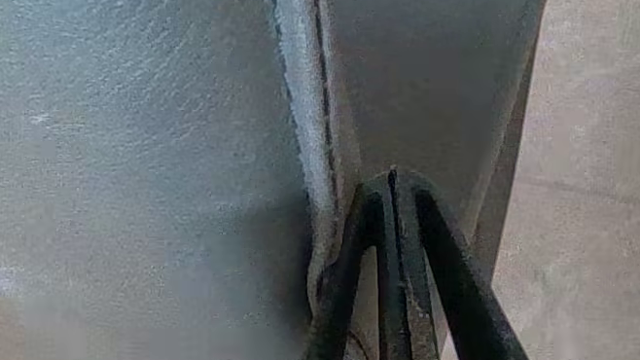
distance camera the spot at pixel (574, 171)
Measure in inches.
40.0 in

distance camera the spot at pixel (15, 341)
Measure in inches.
7.3 in

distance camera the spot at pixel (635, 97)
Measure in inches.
43.8 in

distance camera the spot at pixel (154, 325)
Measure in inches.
5.6 in

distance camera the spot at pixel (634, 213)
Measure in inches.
37.1 in

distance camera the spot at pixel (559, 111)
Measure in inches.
43.9 in

